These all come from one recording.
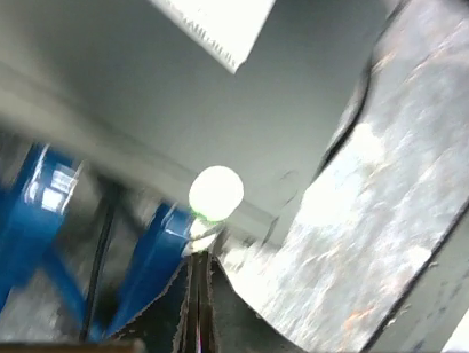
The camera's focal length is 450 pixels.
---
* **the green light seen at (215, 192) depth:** 13.3 centimeters
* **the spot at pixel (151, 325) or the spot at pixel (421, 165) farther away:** the spot at pixel (421, 165)
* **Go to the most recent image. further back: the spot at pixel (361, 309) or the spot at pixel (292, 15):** the spot at pixel (361, 309)
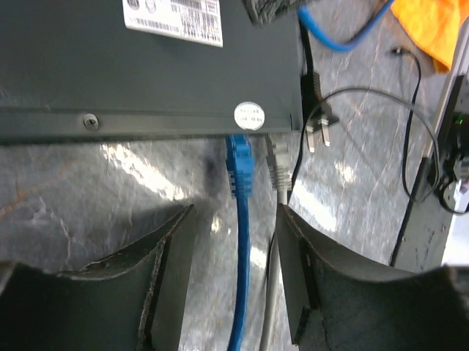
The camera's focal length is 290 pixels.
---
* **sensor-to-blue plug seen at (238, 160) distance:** 15.1 centimeters
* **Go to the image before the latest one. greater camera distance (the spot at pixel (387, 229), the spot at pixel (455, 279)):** the spot at pixel (455, 279)
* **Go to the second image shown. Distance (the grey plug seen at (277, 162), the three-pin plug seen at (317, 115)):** 4.7 centimeters
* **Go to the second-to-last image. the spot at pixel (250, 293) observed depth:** 20.1 centimeters
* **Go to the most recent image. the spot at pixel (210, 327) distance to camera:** 16.2 centimeters
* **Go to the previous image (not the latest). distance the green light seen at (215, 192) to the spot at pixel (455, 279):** 30.2 centimeters
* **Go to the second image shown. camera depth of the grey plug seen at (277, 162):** 16.9 centimeters
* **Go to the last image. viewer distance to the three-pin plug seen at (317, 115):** 18.7 centimeters
